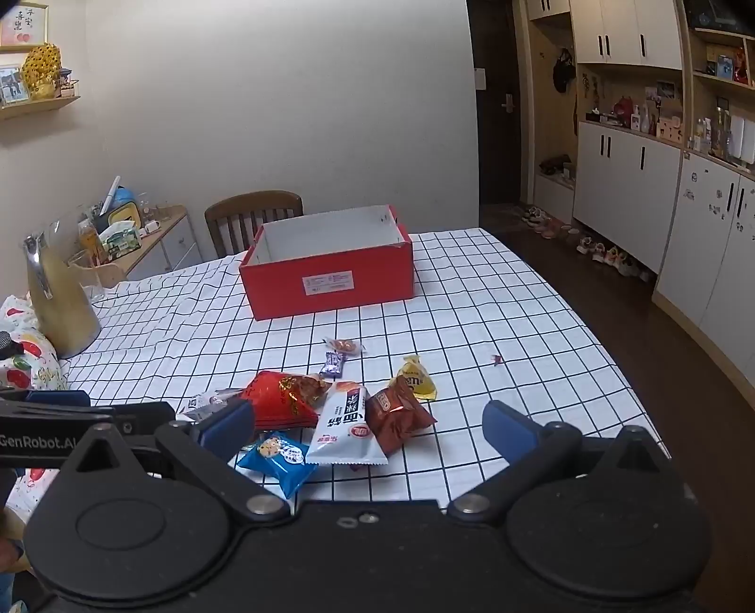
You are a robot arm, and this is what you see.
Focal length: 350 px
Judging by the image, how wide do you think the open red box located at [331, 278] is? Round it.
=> That'd be about 27 cm.
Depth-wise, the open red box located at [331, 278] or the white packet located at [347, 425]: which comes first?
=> That's the white packet.
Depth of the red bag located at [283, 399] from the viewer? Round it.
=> The depth is 35 cm.
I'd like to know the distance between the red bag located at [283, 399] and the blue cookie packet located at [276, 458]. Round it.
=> It's about 6 cm.
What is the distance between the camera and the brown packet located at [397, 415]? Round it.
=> Roughly 33 cm from the viewpoint.
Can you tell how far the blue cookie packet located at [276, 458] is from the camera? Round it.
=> That's 32 cm.
